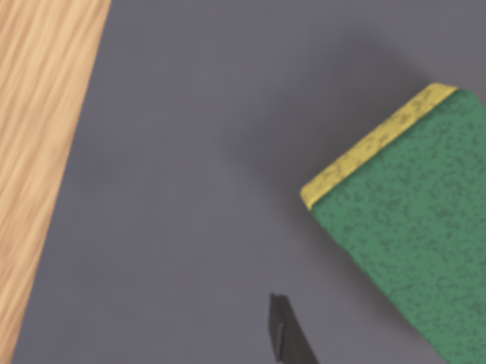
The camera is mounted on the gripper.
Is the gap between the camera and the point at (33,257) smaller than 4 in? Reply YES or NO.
NO
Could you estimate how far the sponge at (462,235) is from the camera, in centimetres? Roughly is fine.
19
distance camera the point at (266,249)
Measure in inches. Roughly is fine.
8
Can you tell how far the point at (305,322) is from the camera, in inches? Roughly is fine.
9
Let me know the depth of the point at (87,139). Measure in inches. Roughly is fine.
8
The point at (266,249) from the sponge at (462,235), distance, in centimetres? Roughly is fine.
7
